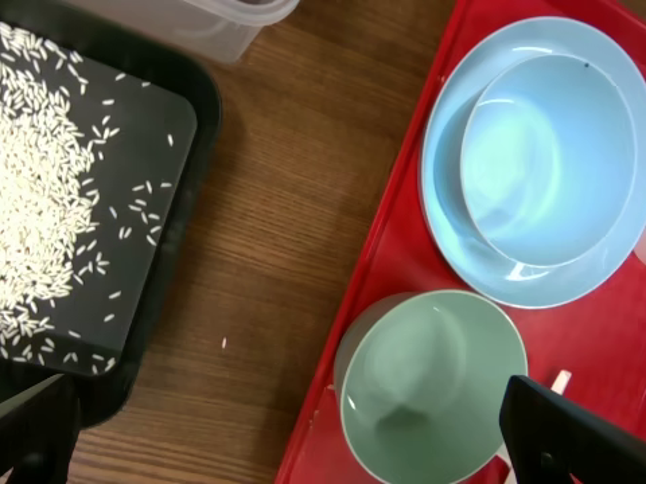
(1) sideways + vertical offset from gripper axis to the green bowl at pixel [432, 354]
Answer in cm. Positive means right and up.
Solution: 9.4, -12.4
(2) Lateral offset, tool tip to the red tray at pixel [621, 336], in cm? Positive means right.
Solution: 25.6
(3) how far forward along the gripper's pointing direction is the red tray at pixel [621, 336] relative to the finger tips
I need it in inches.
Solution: 7.9
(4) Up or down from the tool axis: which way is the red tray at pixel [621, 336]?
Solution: down
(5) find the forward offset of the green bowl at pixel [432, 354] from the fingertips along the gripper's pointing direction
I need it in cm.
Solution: 16.0
